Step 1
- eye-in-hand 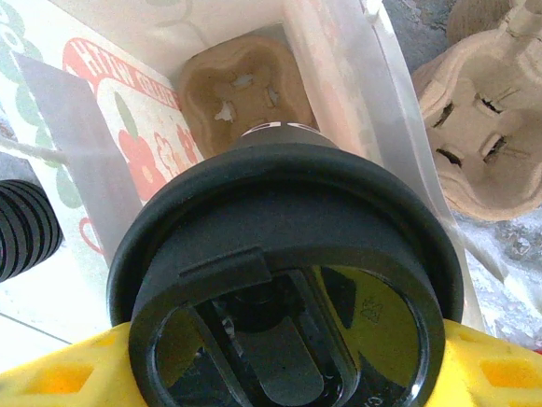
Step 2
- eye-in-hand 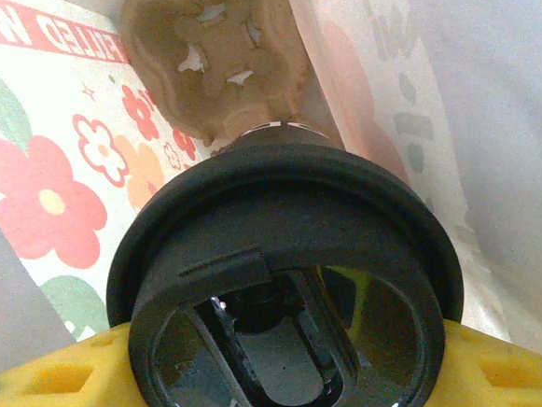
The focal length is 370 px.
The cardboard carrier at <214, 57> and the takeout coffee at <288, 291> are 248 mm apart.
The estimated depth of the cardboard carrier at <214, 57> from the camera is 278 mm.
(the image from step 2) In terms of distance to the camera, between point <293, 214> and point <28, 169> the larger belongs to point <28, 169>.
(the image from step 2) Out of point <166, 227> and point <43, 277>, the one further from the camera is point <43, 277>.
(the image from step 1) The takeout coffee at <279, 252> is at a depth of 64 mm.
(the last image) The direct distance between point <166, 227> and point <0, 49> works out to 97 mm.
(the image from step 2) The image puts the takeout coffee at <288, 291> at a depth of 71 mm.
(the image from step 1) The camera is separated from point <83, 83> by 155 mm.
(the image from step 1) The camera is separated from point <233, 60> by 308 mm.
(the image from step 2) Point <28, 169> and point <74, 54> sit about 84 mm from each other.
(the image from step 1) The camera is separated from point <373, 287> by 71 mm.
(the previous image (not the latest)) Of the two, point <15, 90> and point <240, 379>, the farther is point <15, 90>.
